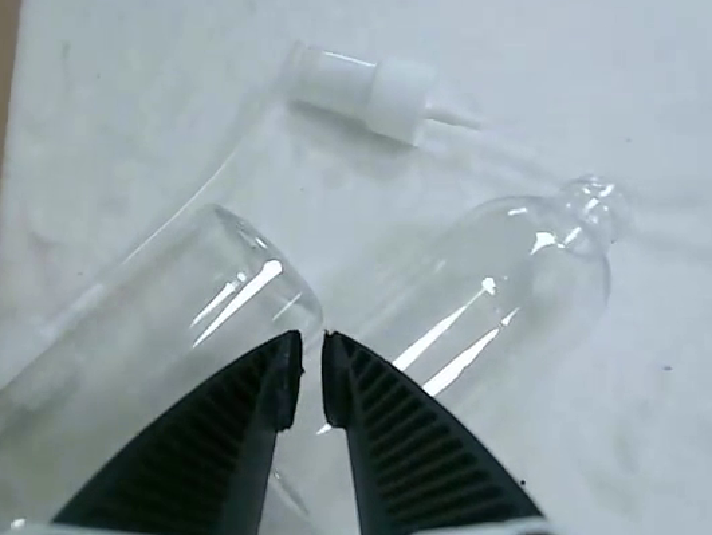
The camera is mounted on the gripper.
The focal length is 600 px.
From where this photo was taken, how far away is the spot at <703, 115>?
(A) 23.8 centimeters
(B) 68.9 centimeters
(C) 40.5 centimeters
A
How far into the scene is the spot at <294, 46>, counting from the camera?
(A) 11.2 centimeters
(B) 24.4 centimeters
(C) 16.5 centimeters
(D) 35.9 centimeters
B
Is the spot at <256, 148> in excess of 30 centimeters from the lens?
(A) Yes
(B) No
B
